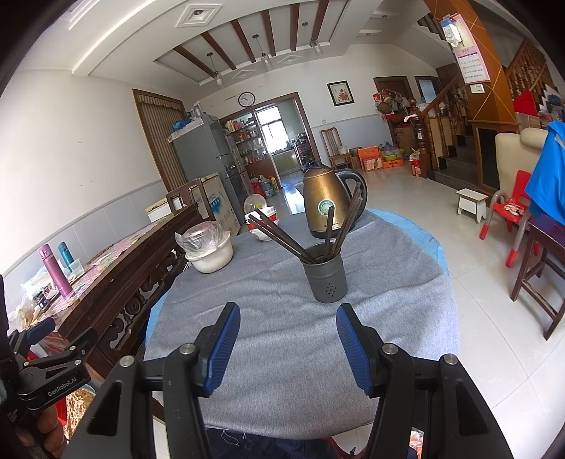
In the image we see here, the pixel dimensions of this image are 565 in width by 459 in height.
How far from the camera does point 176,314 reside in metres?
0.561

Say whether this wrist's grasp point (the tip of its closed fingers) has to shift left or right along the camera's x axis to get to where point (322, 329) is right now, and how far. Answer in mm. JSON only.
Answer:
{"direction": "right", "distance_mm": 65}

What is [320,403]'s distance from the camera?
24.7 cm

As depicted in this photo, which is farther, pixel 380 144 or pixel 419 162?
pixel 380 144

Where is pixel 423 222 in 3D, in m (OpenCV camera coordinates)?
(1.239, -0.236, 1.663)

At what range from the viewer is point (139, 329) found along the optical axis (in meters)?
0.559

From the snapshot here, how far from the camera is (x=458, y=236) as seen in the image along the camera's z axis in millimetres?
1299

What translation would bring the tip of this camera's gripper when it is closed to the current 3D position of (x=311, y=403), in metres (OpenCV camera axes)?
(0.036, 0.183, 0.121)

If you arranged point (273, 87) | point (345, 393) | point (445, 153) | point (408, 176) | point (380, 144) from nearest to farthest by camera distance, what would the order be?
point (345, 393)
point (445, 153)
point (408, 176)
point (273, 87)
point (380, 144)

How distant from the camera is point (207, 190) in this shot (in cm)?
222.6

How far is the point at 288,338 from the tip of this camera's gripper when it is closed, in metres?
0.280

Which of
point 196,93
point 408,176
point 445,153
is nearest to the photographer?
point 445,153

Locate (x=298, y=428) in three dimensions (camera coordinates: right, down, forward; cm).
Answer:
(1.7, 24.0, 21.9)

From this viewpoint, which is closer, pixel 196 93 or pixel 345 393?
pixel 345 393

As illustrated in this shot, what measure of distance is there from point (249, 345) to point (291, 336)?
8.5 centimetres

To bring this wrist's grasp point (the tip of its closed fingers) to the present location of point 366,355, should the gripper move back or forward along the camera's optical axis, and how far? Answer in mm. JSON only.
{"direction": "back", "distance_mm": 56}

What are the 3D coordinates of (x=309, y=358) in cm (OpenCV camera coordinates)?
(3.9, 18.1, 32.5)

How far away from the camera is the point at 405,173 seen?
10.212ft

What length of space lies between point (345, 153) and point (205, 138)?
288.2 cm

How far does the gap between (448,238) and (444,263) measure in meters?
1.309

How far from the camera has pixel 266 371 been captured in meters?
0.325

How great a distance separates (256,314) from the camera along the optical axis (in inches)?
18.39

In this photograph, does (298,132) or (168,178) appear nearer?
(168,178)

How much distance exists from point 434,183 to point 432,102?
123.9cm

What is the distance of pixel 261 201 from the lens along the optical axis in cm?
286.8

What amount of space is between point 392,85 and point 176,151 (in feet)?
15.830

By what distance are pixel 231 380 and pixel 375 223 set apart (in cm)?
58.4
